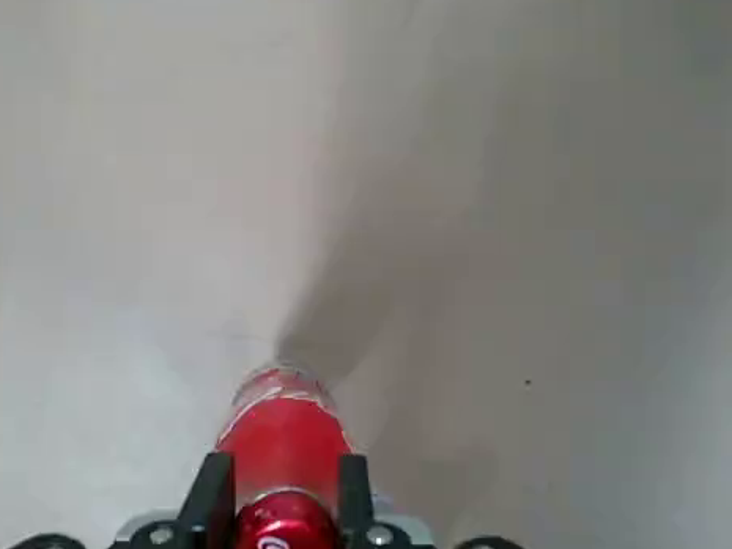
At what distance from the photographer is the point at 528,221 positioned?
36.4 centimetres

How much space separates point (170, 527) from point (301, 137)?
27.2 centimetres

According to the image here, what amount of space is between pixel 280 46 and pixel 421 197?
117 millimetres

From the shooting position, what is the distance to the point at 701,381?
37.9 cm

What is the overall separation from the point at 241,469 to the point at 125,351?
20.7 cm

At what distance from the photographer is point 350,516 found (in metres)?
0.117

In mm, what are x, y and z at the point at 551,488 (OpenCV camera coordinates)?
(112, 130, 375)

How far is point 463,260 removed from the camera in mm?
363

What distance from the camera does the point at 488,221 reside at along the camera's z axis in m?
0.363

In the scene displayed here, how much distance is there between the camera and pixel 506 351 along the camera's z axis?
0.368 meters

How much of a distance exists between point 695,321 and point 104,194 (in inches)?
14.00

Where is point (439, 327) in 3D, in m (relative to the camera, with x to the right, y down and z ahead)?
(0.043, 0.032, 0.364)

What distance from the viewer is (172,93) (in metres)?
0.343

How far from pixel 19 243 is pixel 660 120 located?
0.379m

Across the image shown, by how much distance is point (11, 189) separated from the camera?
338mm

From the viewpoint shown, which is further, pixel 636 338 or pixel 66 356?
pixel 636 338

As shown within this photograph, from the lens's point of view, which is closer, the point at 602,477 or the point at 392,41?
the point at 392,41

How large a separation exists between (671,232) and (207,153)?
10.83 inches

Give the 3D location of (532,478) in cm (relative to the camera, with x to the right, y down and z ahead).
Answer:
(10.0, 12.4, 37.4)

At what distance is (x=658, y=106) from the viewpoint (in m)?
0.367
